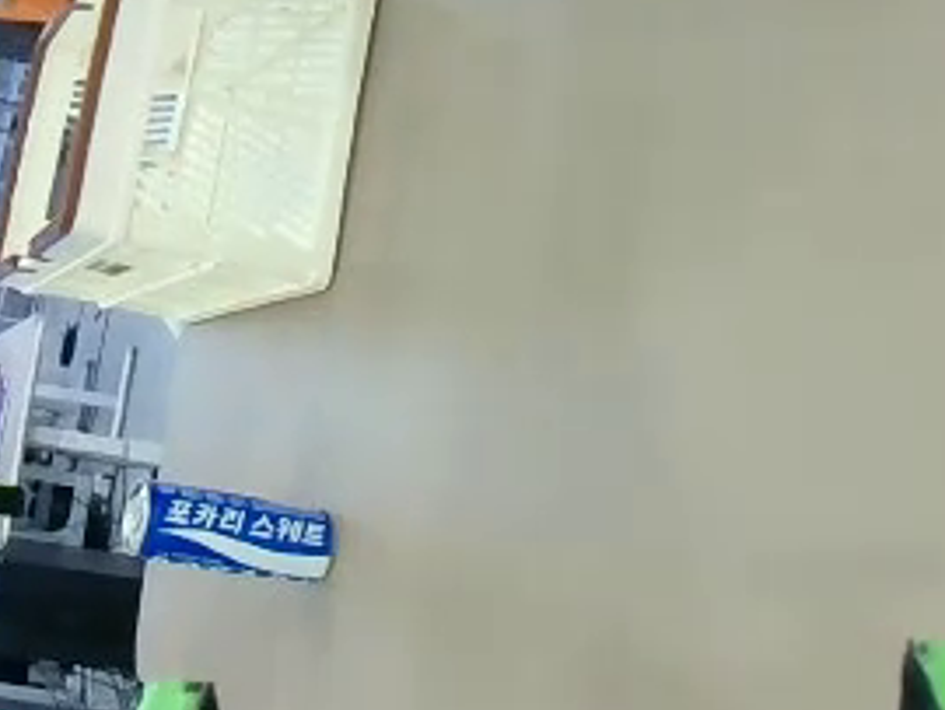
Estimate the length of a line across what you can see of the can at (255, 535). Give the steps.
Actual span ≈ 12.8 cm
Edges: (147, 520), (334, 547)
Span in pixels = √((334 − 147)² + (547 − 520)²) = 189 px
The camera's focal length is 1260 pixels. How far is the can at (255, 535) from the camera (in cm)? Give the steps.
Depth = focal length × actual span / span in pixels = 1260 × 12.8 / 189 = 85.3 cm
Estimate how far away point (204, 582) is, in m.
1.043
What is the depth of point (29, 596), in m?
3.609
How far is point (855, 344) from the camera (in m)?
0.462
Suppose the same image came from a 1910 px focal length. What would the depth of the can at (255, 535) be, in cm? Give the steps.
Depth = focal length × actual span / span in pixels = 1910 × 12.8 / 189 = 129.4 cm
